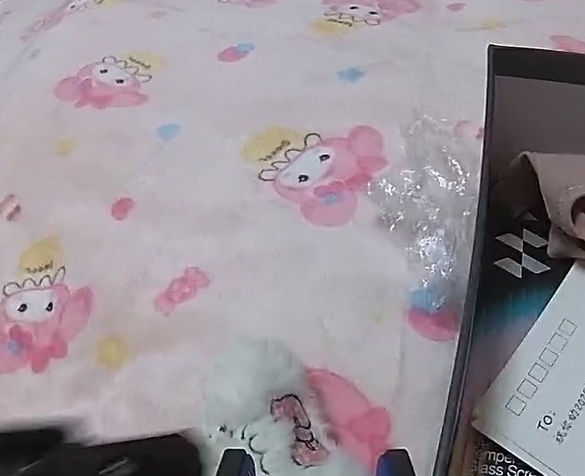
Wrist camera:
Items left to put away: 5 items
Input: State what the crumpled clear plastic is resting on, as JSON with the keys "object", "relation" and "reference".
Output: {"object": "crumpled clear plastic", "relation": "on", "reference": "pink patterned blanket"}
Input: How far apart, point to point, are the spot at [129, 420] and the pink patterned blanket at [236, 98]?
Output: 24.9 cm
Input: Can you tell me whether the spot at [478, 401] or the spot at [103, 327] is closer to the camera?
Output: the spot at [478, 401]
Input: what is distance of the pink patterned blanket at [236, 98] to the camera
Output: 39.5 cm
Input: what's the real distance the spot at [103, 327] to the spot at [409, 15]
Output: 35.1 cm
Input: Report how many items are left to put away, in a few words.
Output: 5 items
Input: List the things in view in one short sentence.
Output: There is a pink patterned blanket, a fluffy white item, crumpled clear plastic, a dark-edged box or tray with a white card and printed packaging, and a blurry black object.
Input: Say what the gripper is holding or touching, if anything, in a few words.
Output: Apparently a fluffy white item
